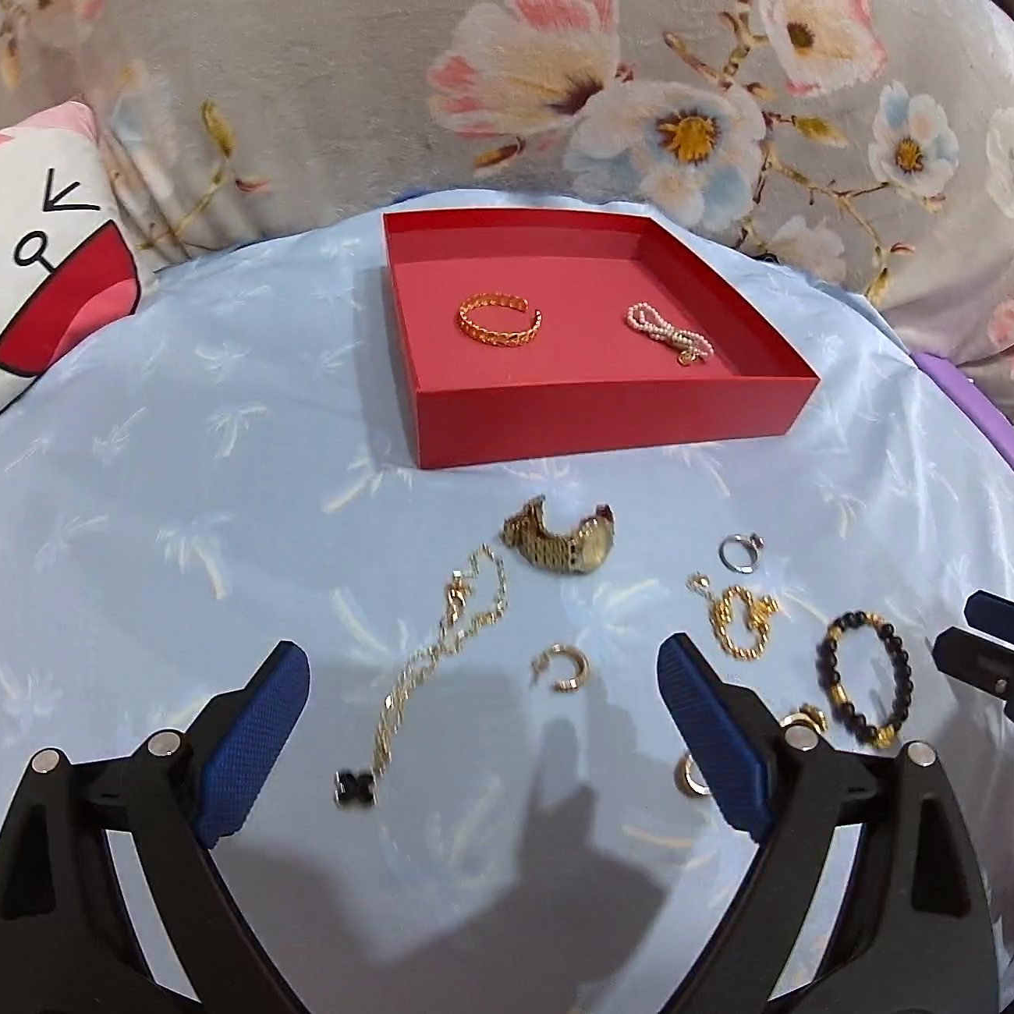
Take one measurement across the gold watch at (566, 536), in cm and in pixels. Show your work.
Real size ≈ 4.6 cm
Opposite edges: (502, 528), (613, 543)
Size in the image = √((613 − 502)² + (543 − 528)²) = 112 px
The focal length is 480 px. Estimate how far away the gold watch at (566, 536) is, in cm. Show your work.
Depth = focal length × real size / size in the image = 480 × 4.6 / 112 = 19.7 cm
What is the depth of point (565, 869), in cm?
10.9
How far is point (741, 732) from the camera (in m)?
0.069
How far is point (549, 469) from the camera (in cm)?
23.0
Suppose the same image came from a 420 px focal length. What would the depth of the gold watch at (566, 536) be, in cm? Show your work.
Depth = focal length × real size / size in the image = 420 × 4.6 / 112 = 17.2 cm
